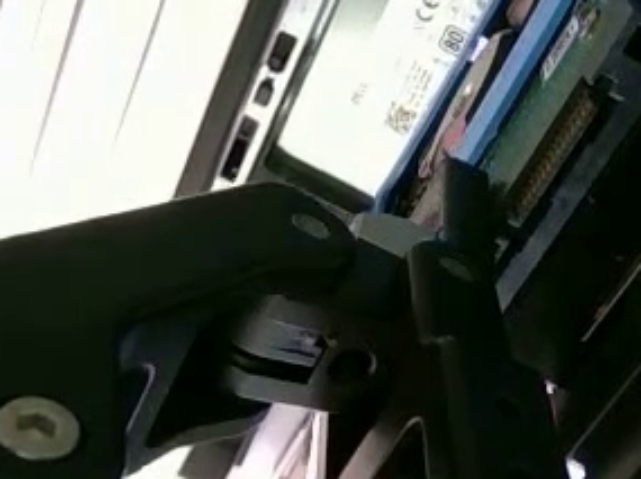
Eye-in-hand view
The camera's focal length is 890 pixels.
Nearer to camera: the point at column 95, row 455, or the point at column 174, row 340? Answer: The point at column 95, row 455
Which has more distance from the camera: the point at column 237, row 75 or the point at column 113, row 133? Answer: The point at column 113, row 133
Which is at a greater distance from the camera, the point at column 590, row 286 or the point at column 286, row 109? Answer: The point at column 286, row 109
